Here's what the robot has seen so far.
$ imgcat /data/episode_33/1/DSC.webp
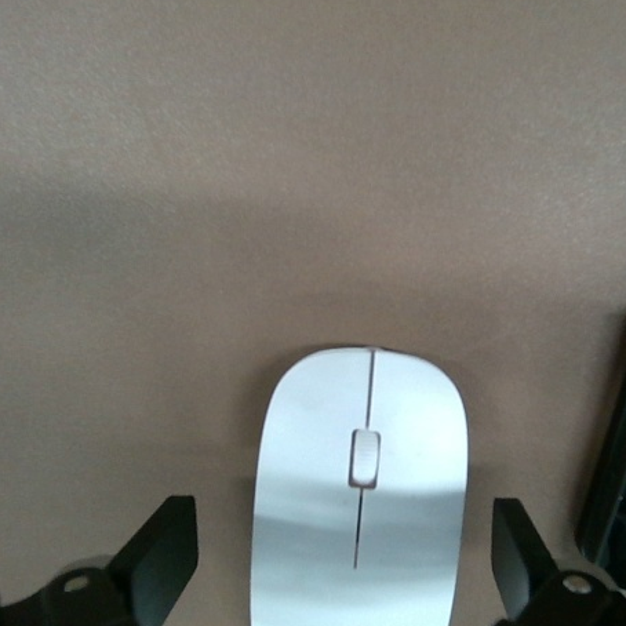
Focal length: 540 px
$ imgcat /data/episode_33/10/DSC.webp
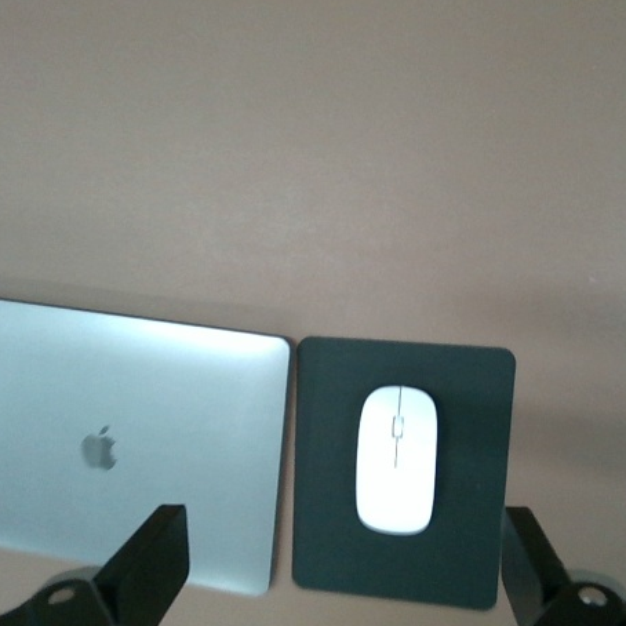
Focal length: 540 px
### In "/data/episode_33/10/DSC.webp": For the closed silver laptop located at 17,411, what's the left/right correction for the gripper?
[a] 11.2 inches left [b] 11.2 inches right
a

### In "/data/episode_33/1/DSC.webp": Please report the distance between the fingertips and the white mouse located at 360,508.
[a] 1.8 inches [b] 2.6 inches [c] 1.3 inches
c

